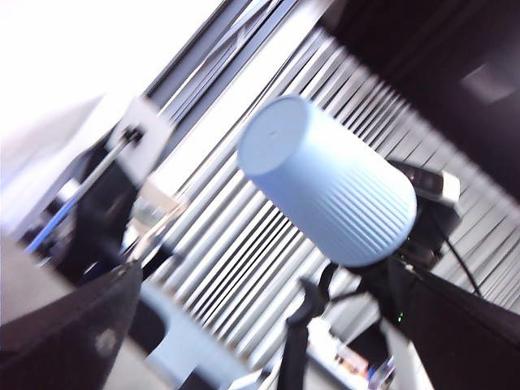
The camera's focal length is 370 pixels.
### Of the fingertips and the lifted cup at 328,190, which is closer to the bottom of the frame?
the fingertips

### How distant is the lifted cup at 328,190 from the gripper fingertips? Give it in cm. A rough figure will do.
17 centimeters

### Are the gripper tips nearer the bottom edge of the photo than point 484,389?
no

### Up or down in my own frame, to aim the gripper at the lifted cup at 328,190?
down

